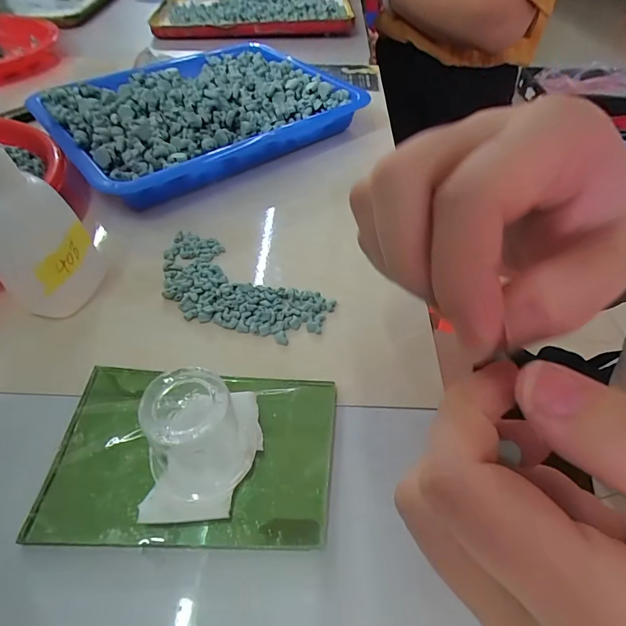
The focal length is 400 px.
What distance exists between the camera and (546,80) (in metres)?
2.308

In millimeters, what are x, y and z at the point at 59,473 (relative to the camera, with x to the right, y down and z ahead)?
(-93, 59, 147)

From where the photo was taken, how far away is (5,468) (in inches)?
5.84

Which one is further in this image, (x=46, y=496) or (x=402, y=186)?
(x=46, y=496)

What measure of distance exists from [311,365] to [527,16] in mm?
627

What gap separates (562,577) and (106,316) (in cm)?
20.3

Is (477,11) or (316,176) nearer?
(316,176)

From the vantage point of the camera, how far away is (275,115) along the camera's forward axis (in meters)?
0.302

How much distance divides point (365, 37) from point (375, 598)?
0.565 metres

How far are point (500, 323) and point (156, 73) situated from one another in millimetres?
357

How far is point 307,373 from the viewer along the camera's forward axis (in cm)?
18.3

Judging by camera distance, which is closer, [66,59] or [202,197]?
[202,197]

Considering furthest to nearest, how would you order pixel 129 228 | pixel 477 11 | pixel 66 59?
pixel 477 11 > pixel 66 59 > pixel 129 228

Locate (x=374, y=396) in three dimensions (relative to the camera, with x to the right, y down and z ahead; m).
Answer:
(0.027, 0.036, 0.176)

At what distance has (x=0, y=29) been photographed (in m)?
0.442

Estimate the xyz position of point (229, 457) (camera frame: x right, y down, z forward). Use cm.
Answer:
(-3.1, 5.4, 14.9)

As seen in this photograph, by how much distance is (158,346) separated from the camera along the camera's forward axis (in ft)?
0.624

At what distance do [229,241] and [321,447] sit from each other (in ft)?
0.451

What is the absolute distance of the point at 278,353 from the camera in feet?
0.624

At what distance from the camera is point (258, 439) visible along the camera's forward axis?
0.155m

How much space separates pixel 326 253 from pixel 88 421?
5.75 inches

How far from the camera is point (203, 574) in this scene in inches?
5.20

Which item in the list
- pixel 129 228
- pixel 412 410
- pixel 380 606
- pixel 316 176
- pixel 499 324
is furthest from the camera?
pixel 316 176
